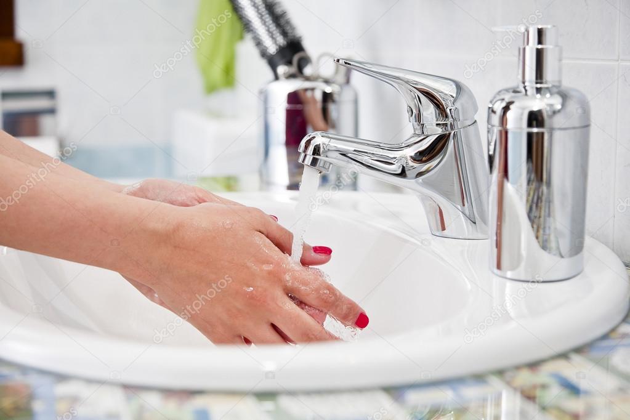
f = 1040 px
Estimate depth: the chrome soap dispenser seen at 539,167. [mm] It's about 677 mm away.
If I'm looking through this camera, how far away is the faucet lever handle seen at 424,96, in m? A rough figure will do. It's 0.75 m away.
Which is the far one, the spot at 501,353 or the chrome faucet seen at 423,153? The chrome faucet seen at 423,153, by depth.
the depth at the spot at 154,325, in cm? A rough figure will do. Around 85 cm.
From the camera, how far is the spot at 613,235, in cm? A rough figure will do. Roughly 78 cm.
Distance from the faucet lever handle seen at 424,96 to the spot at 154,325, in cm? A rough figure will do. It comes to 29 cm.
